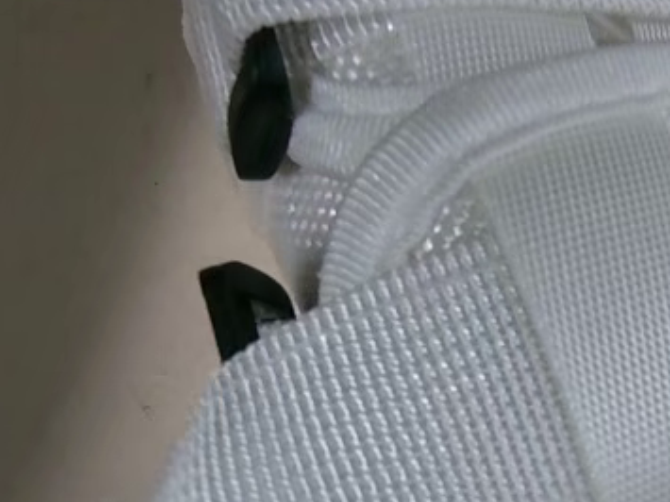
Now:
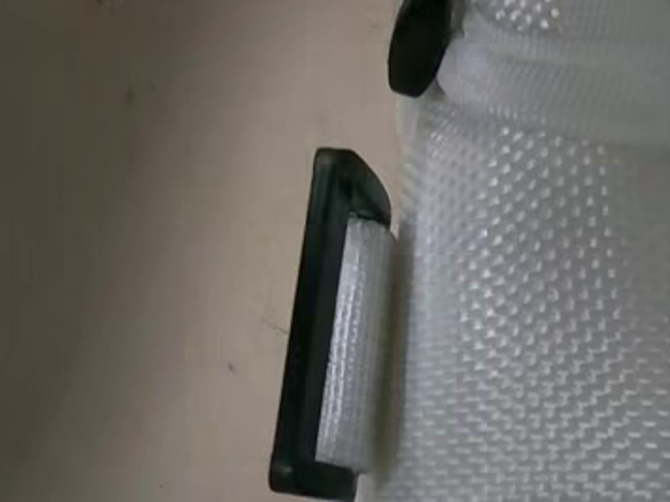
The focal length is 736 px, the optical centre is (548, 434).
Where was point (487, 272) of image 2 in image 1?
moved
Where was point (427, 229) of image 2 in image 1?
moved
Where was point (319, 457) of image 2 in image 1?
moved
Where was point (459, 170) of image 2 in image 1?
moved
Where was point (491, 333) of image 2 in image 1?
moved
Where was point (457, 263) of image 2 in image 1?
moved
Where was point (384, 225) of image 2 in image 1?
on the gripper
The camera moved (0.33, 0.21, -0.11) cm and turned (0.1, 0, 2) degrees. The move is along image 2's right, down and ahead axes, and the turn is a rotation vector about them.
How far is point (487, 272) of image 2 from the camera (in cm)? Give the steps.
In image 1: it moved, so can't triangulate
Depth by eye ≈ 7.2 cm
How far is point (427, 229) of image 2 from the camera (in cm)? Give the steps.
In image 1: it moved, so can't triangulate
Depth by eye ≈ 7.5 cm
